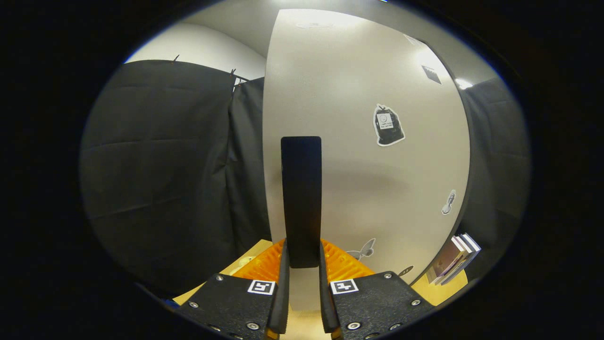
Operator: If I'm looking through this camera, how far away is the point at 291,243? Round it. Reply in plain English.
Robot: 12 cm.
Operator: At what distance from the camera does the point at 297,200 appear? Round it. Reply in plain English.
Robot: That's 11 cm.
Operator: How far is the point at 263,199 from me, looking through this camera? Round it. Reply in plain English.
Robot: 95 cm.
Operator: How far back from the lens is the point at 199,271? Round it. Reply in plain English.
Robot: Close to 67 cm.
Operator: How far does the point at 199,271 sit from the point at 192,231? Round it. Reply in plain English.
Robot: I get 37 cm.
